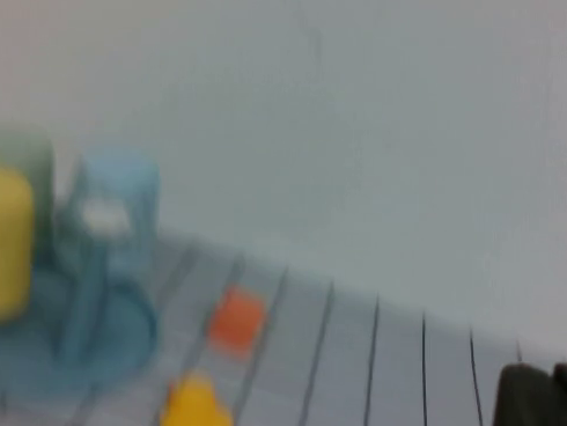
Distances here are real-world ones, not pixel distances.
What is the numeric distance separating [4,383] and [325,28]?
1.114 ft

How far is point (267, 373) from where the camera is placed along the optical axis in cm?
50.8

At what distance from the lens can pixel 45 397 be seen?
41.9cm

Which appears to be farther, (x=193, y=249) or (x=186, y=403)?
(x=193, y=249)

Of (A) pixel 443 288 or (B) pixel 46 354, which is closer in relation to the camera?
(B) pixel 46 354

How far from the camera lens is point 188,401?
1.388 feet

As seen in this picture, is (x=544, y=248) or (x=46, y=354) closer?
(x=46, y=354)

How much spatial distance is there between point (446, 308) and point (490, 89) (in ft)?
0.68

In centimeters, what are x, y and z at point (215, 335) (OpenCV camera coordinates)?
(-5.0, 9.1, 51.5)

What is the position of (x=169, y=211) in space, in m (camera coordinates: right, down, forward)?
(-0.103, -0.002, 0.628)

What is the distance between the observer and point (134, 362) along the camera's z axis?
45.9 centimetres

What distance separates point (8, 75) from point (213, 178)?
0.19 m

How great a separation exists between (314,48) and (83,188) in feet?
0.73

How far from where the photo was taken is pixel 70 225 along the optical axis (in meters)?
0.43

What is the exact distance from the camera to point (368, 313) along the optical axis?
61.9cm

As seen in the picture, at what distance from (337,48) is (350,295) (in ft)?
0.73

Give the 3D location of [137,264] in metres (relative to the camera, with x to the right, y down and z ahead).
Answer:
(-0.093, 0.033, 0.440)

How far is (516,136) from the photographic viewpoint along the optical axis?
22.24 inches

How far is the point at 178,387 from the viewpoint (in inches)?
17.00

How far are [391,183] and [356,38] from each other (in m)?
0.13

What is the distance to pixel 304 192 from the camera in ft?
1.99
